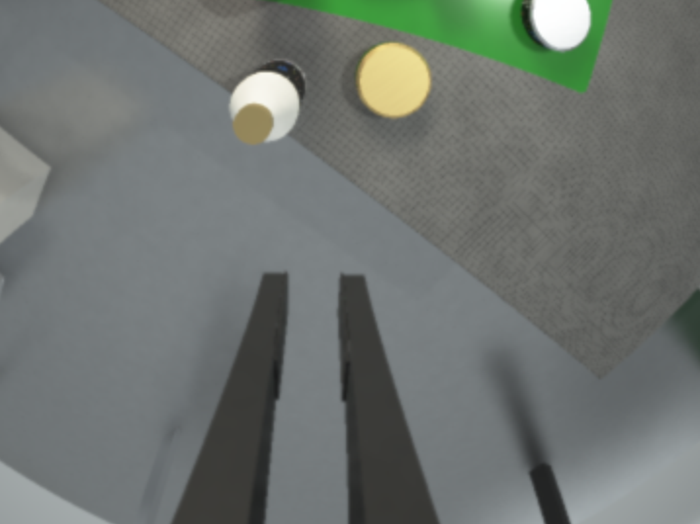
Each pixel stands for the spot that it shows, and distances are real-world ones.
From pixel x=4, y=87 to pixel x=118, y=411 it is 1.82 m.
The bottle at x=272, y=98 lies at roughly 0.33 m from the camera.
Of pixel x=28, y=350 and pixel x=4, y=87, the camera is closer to pixel x=4, y=87.
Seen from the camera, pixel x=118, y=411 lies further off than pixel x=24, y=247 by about 0.60 m.
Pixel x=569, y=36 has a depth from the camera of 0.41 m.
